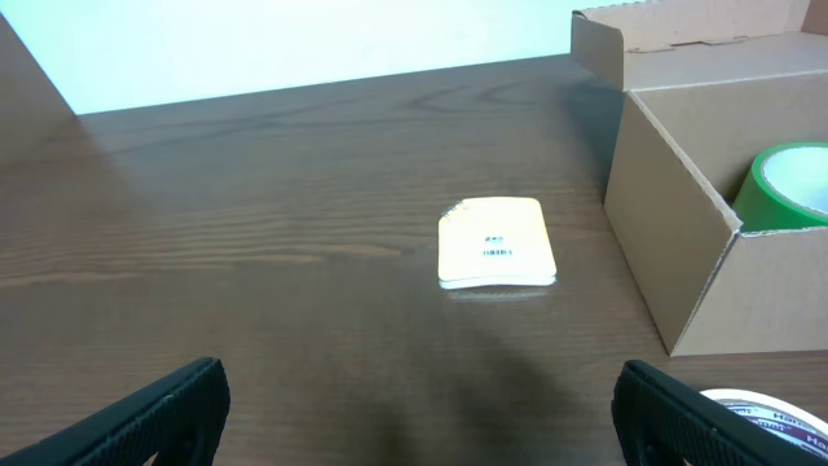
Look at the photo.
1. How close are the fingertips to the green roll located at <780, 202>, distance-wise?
269 mm
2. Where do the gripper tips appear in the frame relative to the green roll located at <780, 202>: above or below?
below
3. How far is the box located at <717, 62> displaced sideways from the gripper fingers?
220 mm to the right
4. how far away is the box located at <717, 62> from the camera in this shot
306 mm
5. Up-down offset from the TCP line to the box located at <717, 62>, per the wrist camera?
50 mm up
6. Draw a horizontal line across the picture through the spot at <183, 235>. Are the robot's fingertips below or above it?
below
